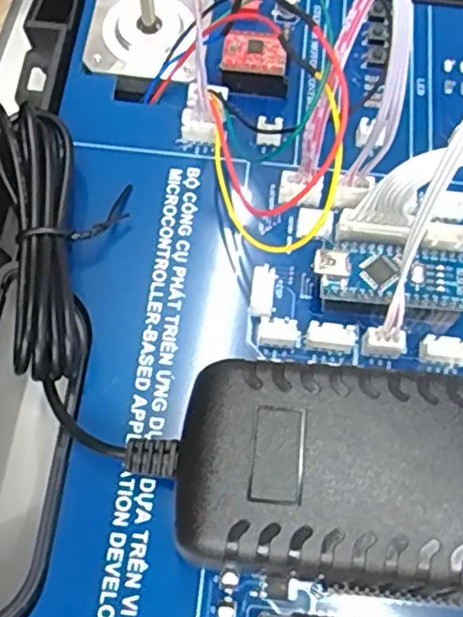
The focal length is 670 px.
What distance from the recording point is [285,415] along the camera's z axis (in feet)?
0.501

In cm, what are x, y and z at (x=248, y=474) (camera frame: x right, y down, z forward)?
(0.4, 3.7, 14.8)

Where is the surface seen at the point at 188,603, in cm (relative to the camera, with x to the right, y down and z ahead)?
(-1.1, 7.5, 16.9)

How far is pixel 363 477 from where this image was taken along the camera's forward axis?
14.6cm

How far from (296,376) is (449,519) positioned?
0.148 ft

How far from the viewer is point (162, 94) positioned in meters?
0.229

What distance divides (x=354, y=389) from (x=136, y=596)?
3.04 inches

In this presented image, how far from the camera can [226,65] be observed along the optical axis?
218 millimetres

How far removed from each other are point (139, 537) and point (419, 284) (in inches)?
4.04

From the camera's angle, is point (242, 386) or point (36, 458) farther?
point (36, 458)

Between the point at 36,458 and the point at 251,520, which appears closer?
the point at 251,520

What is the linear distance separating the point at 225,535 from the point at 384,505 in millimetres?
35

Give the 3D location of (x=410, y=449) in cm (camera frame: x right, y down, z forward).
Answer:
(4.0, 3.1, 14.8)

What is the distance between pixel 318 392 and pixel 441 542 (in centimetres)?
4.1

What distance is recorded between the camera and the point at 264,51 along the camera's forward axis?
0.716 ft

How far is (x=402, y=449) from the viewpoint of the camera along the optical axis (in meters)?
0.149

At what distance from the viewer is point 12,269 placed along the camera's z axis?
20.0 centimetres

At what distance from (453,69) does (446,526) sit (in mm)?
161

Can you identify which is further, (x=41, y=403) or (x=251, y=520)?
(x=41, y=403)

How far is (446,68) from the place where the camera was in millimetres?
233

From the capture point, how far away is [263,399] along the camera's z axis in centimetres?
15.5
